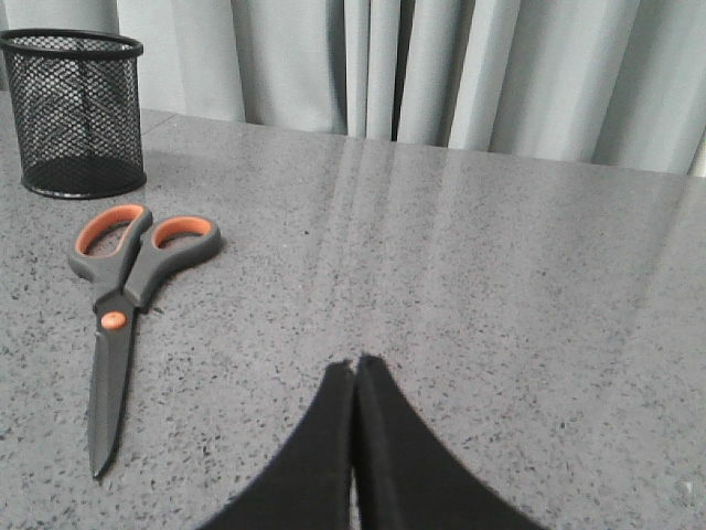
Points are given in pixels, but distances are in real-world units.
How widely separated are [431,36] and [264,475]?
1.808 ft

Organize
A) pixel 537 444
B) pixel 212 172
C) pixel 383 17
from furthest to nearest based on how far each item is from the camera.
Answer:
pixel 383 17 → pixel 212 172 → pixel 537 444

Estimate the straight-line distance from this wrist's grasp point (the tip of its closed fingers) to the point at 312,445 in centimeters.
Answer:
3.8

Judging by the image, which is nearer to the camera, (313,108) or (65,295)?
(65,295)

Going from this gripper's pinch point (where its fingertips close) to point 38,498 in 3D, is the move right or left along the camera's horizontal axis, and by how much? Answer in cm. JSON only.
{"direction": "left", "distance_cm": 10.1}

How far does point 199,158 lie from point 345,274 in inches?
8.86

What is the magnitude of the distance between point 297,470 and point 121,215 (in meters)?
0.302

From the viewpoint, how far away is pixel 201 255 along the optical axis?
0.309 m

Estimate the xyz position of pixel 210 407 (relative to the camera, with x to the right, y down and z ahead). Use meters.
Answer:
(-0.058, 0.061, 0.213)

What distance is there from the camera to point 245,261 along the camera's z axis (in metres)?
0.319

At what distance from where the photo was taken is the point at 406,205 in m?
0.425

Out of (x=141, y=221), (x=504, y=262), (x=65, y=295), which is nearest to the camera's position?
(x=65, y=295)

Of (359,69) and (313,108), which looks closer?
(359,69)

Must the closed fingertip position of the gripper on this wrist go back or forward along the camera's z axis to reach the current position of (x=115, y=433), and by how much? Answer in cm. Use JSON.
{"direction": "forward", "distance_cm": 7.7}

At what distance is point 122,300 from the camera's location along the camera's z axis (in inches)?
10.18

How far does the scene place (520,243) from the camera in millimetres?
382

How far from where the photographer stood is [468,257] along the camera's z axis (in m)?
0.353

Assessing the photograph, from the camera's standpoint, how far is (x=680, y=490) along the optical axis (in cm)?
20.0

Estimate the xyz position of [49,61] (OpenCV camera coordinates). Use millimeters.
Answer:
(-184, -115, 325)

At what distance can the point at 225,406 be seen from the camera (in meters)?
0.214

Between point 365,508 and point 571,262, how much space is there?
0.320 metres

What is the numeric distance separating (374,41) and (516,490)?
18.55 inches

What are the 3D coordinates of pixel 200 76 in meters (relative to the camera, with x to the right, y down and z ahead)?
(-0.167, -0.188, 0.578)

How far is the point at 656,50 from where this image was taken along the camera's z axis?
557 millimetres

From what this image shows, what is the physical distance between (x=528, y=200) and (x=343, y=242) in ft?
0.637

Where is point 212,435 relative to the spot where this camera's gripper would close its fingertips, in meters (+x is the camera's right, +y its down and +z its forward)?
(-0.054, 0.035, 0.083)
